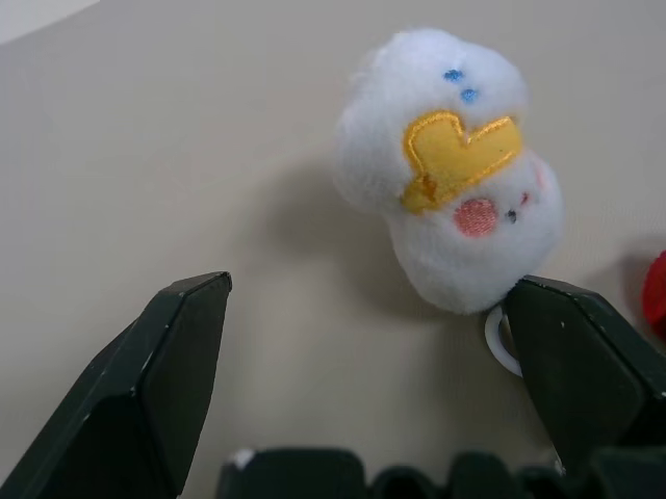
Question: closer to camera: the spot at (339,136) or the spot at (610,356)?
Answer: The spot at (610,356)

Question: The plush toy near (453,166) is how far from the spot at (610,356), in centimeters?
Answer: Approx. 4 cm

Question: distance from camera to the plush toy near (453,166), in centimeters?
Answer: Approx. 8 cm

